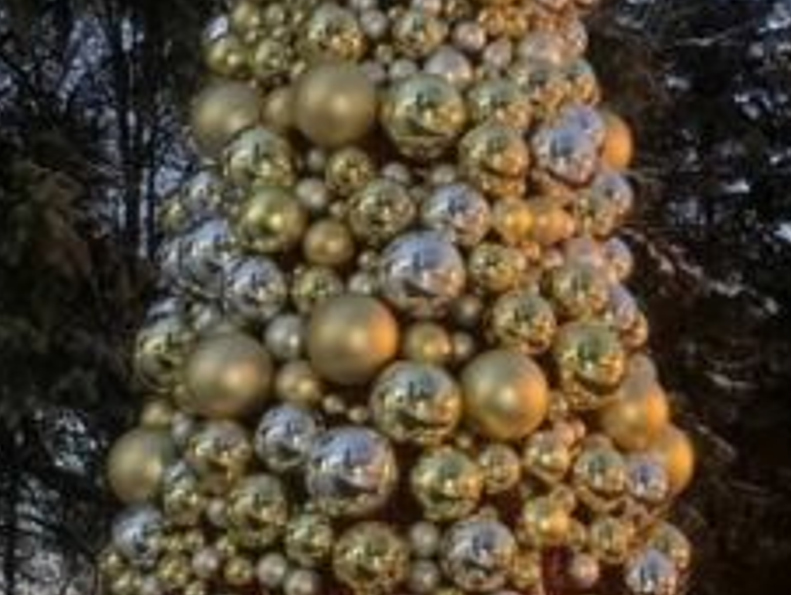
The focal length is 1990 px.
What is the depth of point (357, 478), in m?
4.051
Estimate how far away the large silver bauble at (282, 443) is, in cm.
412.9
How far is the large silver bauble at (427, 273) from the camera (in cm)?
417.2
